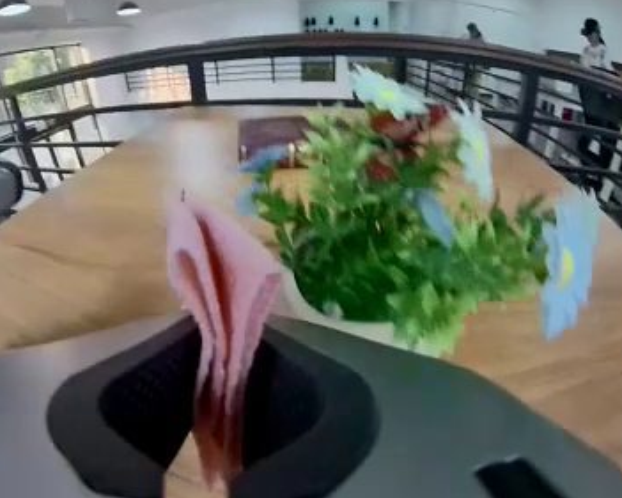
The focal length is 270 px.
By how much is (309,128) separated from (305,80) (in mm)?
5596

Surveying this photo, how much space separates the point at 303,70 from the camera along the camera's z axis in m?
4.905

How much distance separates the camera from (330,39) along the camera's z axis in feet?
2.338

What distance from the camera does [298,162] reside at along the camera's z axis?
42.4 cm

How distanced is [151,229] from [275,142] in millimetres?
237

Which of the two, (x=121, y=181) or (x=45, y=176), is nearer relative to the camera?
(x=121, y=181)

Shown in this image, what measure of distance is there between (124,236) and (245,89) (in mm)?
5889

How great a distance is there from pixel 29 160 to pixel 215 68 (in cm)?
506.0

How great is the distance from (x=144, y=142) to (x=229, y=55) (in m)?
0.508

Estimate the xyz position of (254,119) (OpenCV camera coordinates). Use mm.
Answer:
(-104, -256, 487)

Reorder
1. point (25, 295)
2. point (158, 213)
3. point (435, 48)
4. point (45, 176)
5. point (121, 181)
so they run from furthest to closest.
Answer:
1. point (45, 176)
2. point (435, 48)
3. point (121, 181)
4. point (158, 213)
5. point (25, 295)

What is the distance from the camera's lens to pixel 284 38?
711 millimetres

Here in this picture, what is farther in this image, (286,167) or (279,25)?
(279,25)

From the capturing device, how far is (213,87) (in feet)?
16.339

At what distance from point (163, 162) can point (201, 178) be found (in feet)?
0.358

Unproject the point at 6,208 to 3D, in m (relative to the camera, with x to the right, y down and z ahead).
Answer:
(-0.158, -0.011, 0.083)

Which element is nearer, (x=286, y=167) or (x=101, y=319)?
(x=101, y=319)

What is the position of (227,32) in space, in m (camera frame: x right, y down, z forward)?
(-1.486, -4.465, 4.248)

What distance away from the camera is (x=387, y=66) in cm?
467.5

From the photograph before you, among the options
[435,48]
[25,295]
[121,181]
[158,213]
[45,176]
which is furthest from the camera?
[45,176]

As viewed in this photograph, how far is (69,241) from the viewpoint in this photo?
24.2cm

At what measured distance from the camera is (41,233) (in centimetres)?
24.0

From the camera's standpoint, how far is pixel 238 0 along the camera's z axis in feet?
12.489
